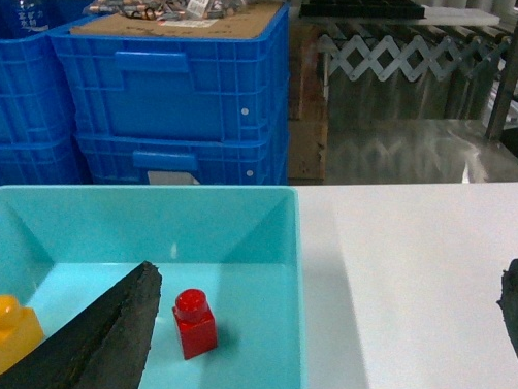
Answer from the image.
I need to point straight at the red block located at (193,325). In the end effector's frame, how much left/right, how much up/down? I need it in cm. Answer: It's 9.3 cm to the left and 21.6 cm down.
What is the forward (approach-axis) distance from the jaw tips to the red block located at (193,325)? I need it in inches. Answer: 6.5 in or so.
